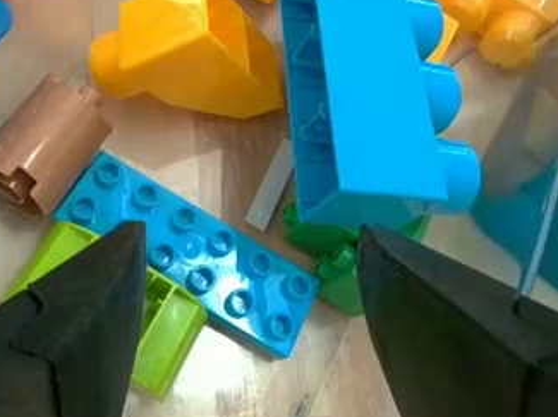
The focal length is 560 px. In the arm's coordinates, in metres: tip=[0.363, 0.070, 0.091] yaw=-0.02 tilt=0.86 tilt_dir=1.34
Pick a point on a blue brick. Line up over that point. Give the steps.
Blue brick: at (253, 290)
Where the gripper would land: (176, 323)
Gap right in the picture ≈ 0.030 m
Gap up in the picture ≈ 0.015 m
Picture right, in the arm's axes = (cos(yaw), sin(yaw)) = (cos(-0.02), sin(-0.02)) = (1.000, -0.020)
Picture up, in the arm's axes = (-sin(yaw), cos(yaw)) = (0.020, 1.000)
Move = gap right * picture right + gap up * picture up = 0.030 * (1.000, -0.020) + 0.015 * (0.020, 1.000) = (0.030, 0.014) m
Goal = tip + move = (0.363, 0.070) + (0.030, 0.014) = (0.393, 0.084) m
Length of the move = sqrt(0.030^2 + 0.014^2) = 0.033 m
Lined up already (within 0.02 m)? 0.033 >= 0.02, so no
